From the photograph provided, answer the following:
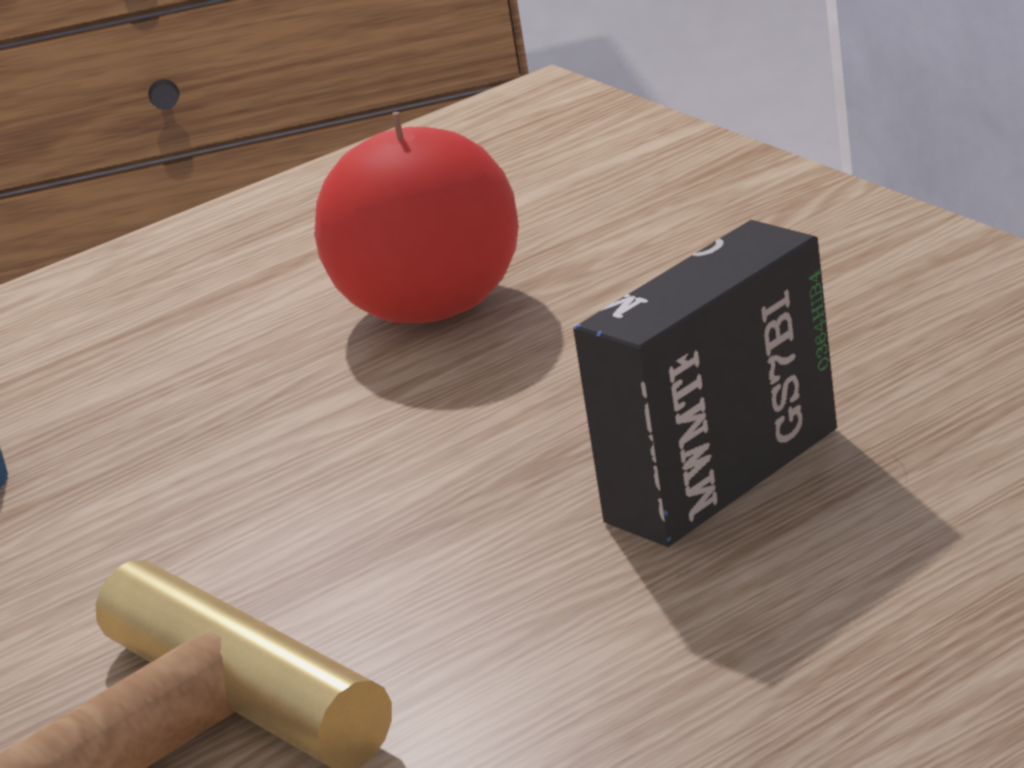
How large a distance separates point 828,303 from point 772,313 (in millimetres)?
126

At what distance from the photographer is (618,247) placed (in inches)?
38.01

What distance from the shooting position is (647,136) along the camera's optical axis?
41.67 inches

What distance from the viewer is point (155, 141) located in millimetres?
2233

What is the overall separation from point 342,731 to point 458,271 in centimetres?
25.5

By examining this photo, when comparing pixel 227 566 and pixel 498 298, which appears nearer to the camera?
pixel 227 566

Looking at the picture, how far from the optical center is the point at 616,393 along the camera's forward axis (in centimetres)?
75.2

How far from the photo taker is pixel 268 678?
696 mm

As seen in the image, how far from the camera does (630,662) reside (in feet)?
2.354

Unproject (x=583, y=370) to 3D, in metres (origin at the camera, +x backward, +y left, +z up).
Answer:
(-0.759, -0.022, 0.004)

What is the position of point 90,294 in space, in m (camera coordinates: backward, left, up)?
(-1.002, 0.171, 0.036)

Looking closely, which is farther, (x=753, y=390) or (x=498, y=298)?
(x=498, y=298)

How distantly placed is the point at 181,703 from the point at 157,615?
0.042m

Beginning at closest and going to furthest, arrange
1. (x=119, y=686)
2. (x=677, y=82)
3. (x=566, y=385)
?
(x=119, y=686) < (x=566, y=385) < (x=677, y=82)

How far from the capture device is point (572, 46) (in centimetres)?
312.5

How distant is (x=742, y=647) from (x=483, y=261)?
235 mm

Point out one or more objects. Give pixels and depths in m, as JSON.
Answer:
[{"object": "hammer", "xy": [205, 684], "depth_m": 0.705}]

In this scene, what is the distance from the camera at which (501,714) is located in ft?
2.312
